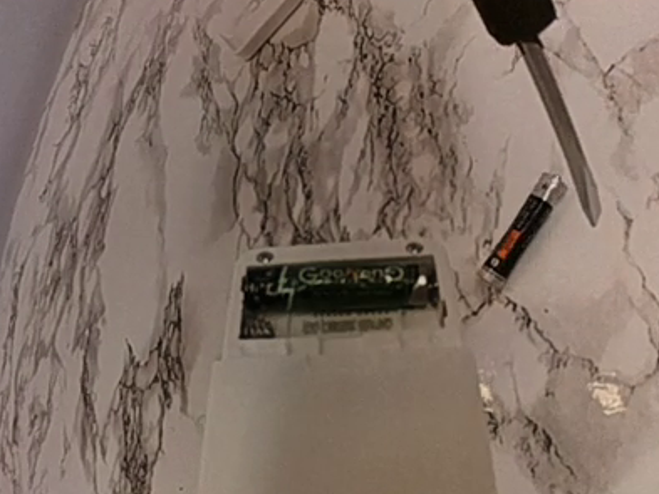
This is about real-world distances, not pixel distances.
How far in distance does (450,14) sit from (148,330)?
0.740 ft

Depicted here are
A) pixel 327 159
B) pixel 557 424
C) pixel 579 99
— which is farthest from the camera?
pixel 327 159

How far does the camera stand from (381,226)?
0.224 meters

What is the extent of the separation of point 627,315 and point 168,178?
10.53 inches

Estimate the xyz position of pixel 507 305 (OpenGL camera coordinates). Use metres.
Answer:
(0.059, -0.019, -0.182)

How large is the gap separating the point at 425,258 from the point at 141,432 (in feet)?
0.714

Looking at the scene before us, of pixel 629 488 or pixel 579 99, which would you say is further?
pixel 579 99

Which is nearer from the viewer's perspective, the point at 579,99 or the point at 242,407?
the point at 242,407

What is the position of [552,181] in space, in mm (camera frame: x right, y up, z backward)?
(73, 22, -176)

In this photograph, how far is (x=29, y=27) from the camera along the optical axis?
56.7cm

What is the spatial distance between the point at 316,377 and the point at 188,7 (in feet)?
1.223

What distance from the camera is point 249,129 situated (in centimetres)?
29.9

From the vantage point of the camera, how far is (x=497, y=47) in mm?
216

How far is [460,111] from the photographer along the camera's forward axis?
21.7 cm

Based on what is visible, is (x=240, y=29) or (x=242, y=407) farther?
(x=240, y=29)

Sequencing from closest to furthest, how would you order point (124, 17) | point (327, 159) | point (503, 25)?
point (503, 25)
point (327, 159)
point (124, 17)

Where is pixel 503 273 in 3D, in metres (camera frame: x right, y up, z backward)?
(0.057, -0.008, -0.179)

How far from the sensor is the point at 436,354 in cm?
11.0

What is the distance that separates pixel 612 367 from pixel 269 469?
113 mm

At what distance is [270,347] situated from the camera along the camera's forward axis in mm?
118

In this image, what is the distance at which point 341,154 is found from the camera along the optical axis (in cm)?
25.1

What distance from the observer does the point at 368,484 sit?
0.301ft
